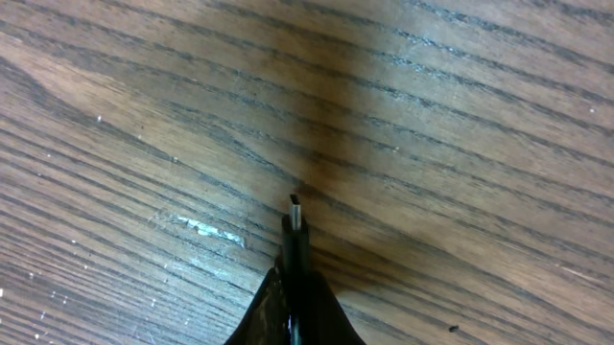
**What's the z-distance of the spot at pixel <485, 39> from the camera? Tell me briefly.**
The spot at pixel <485, 39> sits 8.1 cm from the camera.

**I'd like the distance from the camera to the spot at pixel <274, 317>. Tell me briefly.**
In this image, the depth of the spot at pixel <274, 317> is roughly 6.4 cm.

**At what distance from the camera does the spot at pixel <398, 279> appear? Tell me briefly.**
The spot at pixel <398, 279> appears at a camera distance of 9.7 cm.

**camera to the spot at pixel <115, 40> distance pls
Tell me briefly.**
The distance from the camera to the spot at pixel <115, 40> is 8.8 cm.

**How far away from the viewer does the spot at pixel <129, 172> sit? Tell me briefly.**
The camera is separated from the spot at pixel <129, 172> by 9.6 cm.

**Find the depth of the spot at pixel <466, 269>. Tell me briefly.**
Measured from the camera, the spot at pixel <466, 269> is 9.5 cm away.

